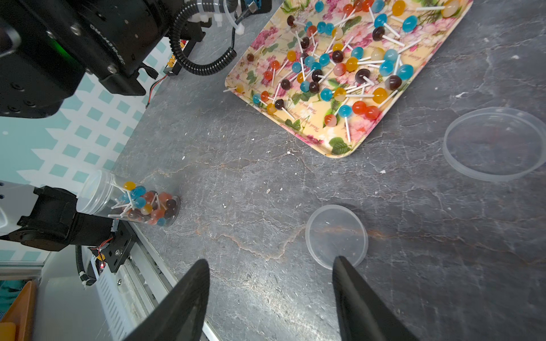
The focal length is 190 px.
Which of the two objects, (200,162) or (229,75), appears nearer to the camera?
(200,162)

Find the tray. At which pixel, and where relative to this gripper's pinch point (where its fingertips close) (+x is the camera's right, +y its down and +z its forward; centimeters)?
(333,152), offset (7.4, -6.5, 12.4)

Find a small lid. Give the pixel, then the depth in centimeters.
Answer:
(336, 236), 18.7 centimeters

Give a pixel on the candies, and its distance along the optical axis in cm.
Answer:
[339, 59], 25.4 cm

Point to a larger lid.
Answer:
(496, 144)

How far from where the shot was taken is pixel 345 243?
0.181 metres

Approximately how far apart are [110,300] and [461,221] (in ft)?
1.634

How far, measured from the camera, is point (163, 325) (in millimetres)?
59

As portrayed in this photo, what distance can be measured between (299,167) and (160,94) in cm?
56.0

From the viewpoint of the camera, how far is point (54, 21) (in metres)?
0.127

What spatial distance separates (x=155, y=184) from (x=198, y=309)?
0.387 metres

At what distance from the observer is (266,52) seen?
0.364 metres

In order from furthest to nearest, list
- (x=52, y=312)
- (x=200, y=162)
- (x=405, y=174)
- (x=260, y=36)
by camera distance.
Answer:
(x=52, y=312) → (x=260, y=36) → (x=200, y=162) → (x=405, y=174)

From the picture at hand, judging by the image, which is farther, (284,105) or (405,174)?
(284,105)

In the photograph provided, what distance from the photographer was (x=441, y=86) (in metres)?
0.188

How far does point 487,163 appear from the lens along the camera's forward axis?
150 millimetres

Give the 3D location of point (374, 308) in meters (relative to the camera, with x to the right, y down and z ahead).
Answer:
(0.035, 0.045, 0.064)

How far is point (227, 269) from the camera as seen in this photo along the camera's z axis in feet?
0.782

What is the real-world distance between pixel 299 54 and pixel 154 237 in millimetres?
383

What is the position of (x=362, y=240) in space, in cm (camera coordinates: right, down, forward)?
(8.6, 6.4, 17.5)

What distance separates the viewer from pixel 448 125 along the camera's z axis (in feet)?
0.570
